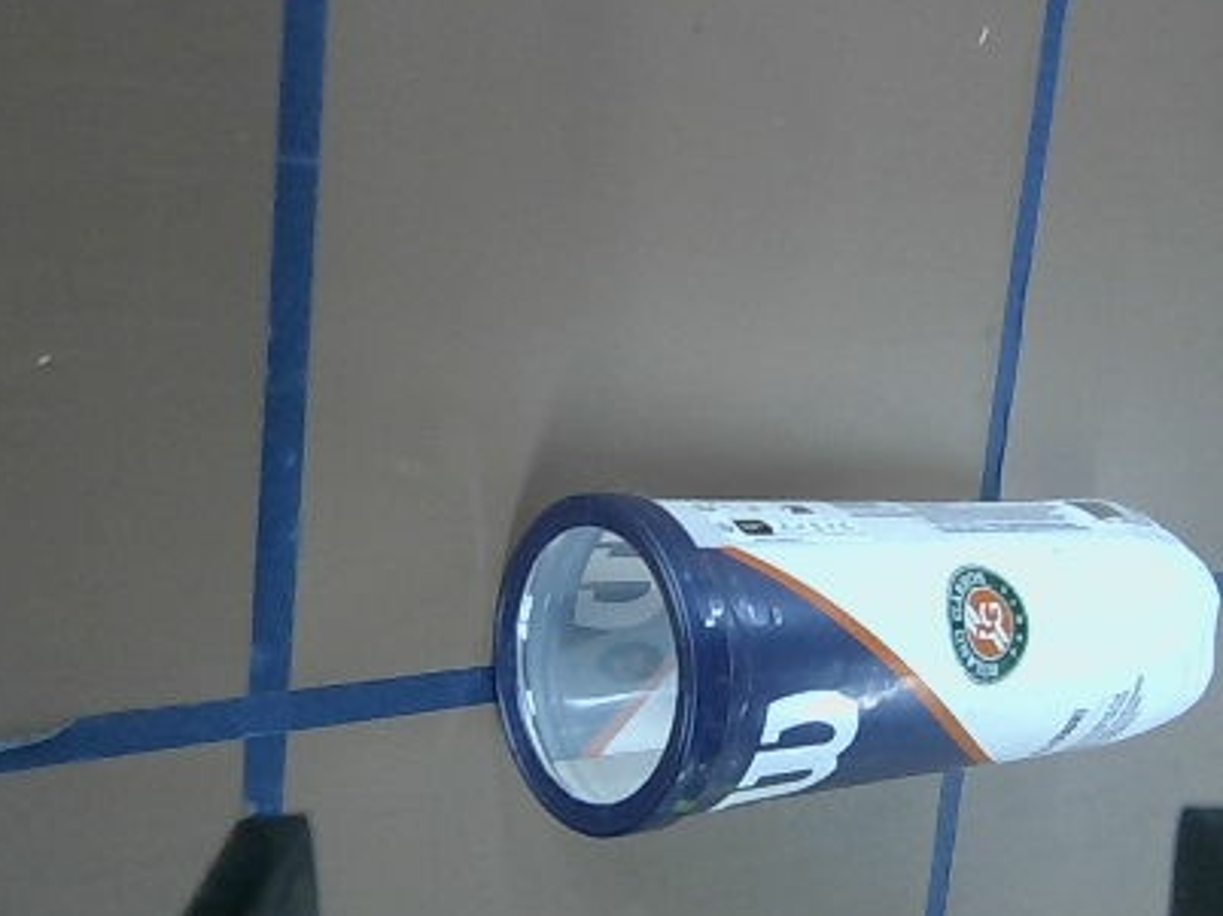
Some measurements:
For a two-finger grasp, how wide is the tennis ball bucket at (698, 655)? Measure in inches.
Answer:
2.7 inches, roughly.
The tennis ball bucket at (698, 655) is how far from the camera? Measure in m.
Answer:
Estimated at 0.295 meters.
